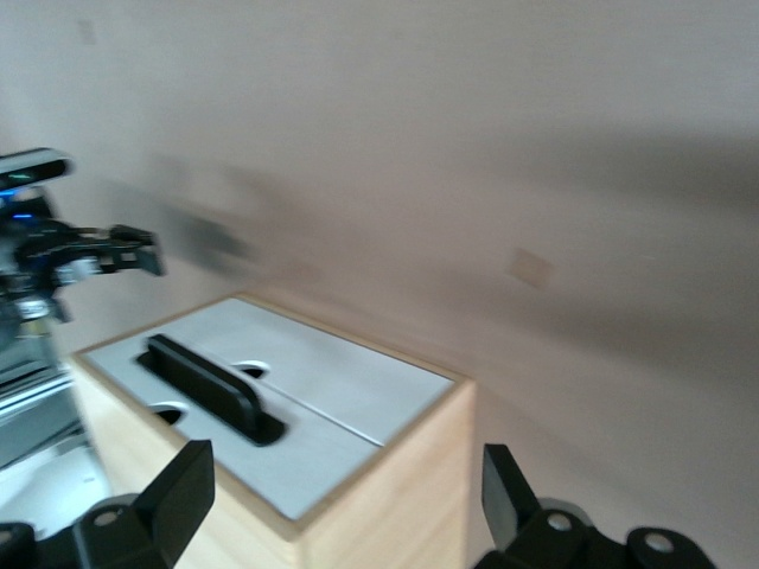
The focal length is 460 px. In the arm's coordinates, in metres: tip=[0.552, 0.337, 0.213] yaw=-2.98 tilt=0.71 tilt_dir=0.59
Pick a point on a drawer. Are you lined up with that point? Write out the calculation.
Drawer: pixel (236, 461)
Spot straight below the gripper: (555, 276)
Gap right in the picture ≈ -0.142 m
Gap up in the picture ≈ -0.111 m
Picture right, in the arm's axes = (cos(yaw), sin(yaw)) = (cos(-2.98), sin(-2.98)) = (-0.987, -0.161)
Picture up, in the arm's axes = (-sin(yaw), cos(yaw)) = (0.161, -0.987)
Move = gap right × picture right + gap up × picture up = -0.142 × (-0.987, -0.161) + (-0.111) × (0.161, -0.987) = (0.122, 0.132) m
New position = tip + move = (0.552, 0.337) + (0.122, 0.132) = (0.674, 0.469) m
Length of the move = √(0.122² + 0.132²) = 0.180 m
Lined up (within 0.02 m)? 0.180 ≥ 0.02, so no
